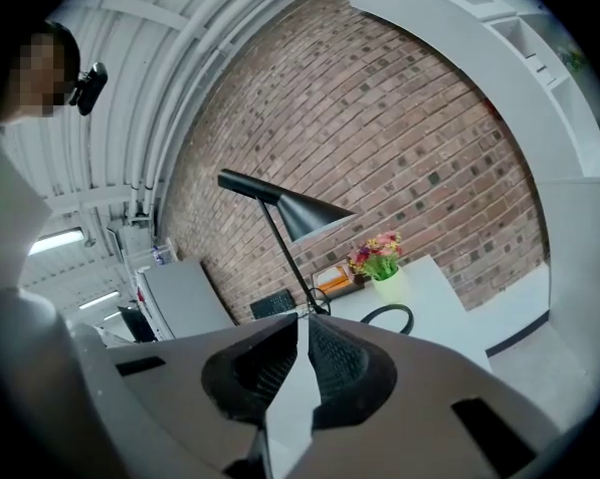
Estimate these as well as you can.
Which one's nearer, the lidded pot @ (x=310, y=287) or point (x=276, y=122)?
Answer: not found
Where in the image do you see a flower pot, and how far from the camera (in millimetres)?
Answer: (x=383, y=256), 377 millimeters
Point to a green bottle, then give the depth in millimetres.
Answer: not found
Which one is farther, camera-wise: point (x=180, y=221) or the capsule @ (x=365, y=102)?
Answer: not found
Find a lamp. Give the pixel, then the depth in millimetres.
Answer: (x=290, y=211), 304 millimeters
